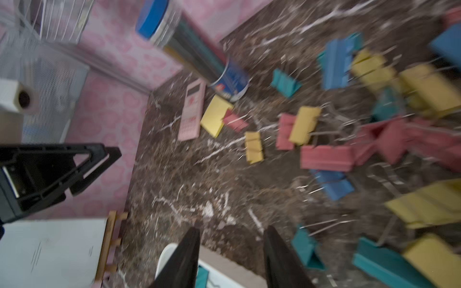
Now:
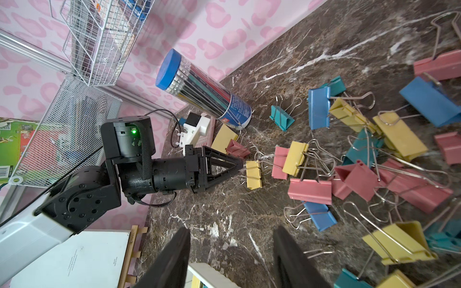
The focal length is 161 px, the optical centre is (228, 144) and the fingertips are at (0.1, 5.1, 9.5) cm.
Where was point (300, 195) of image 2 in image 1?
[313, 162]
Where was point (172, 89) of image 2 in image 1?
[158, 39]
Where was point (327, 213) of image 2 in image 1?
[341, 182]
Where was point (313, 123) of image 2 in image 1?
[332, 80]
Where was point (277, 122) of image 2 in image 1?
[280, 88]
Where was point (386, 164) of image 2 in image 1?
[416, 122]
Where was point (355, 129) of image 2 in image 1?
[375, 89]
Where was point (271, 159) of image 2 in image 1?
[273, 129]
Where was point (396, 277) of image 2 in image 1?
[431, 240]
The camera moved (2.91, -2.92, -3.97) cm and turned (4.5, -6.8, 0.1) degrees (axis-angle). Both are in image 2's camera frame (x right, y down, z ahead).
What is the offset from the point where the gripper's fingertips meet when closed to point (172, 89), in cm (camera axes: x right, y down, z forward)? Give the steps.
In image 1: (158, 39)
Lens distortion: small
Corrected for the turn = (158, 39) rotated by (-4.5, 6.8, -0.1) degrees = (182, 60)
Shift in y = 60 − 89 = -29 px
Pixels from centre = 60 − 144 = -84 px
Depth = (focal length × move down − pixels from centre × move ahead) / shift = (161 × (-2.92) − (-84) × (-3.97)) / (-29) = (-470.12 − 333.48) / (-29) = -803.6 / (-29) = 27.7 cm
Right of the camera ≈ -9.7 cm
Down from the camera ≈ -8.7 cm
From the fingertips = (right, down, depth) − fingertips = (-9.7, -8.7, 27.7) − (0.1, 5.1, 9.5) = (-9.8, -13.8, 18.2) cm
Between the fingers? no
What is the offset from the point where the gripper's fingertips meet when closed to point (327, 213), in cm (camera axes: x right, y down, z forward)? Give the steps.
In image 1: (341, 182)
Lens distortion: small
Corrected for the turn = (341, 182) rotated by (-4.5, 6.8, -0.1) degrees = (376, 200)
Shift in x = 376 − 327 = 49 px
Pixels from centre = 376 − 228 = 148 px
Depth = (focal length × move right − pixels from centre × move ahead) / shift = (161 × 2.91 − 148 × (-3.97)) / 49 = (468.51 − (-587.56)) / 49 = 1056.07 / 49 = 21.6 cm
Right of the camera ≈ 13.2 cm
Down from the camera ≈ 8.7 cm
From the fingertips = (right, down, depth) − fingertips = (13.2, 8.7, 21.6) − (0.1, 5.1, 9.5) = (13.1, 3.6, 12.1) cm
Between the fingers? no
